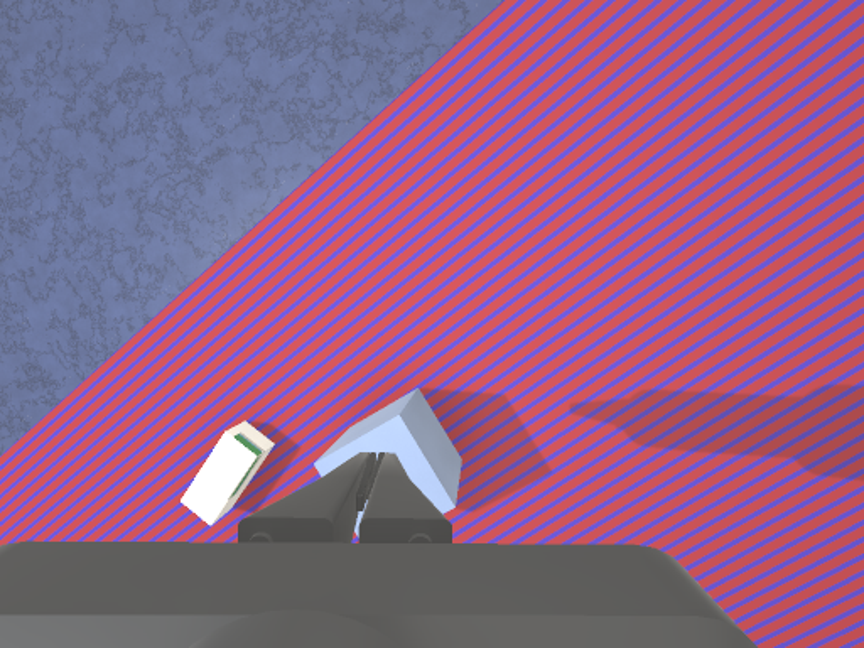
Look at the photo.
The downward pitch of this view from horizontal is 81 deg.
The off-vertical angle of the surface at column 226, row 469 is 90 deg.
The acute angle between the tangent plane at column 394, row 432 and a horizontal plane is 0 deg.
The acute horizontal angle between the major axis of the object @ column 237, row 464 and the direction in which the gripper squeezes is 56 deg.
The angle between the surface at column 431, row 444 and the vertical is 0 deg.
